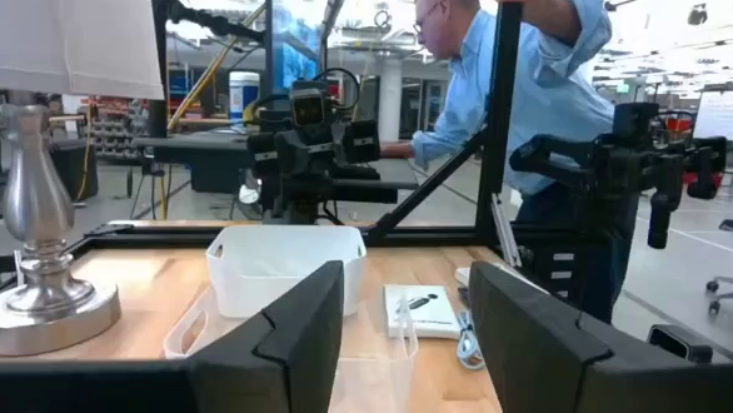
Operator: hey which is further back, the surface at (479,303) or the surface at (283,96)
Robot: surface at (283,96)
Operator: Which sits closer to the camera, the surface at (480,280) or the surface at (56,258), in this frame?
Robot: surface at (480,280)
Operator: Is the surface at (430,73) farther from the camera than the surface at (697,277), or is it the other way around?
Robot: surface at (430,73)
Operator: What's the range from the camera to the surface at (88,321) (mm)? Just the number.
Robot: 385
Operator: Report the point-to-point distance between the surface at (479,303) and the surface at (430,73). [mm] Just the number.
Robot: 3975
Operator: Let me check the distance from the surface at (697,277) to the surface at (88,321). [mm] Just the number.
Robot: 2905
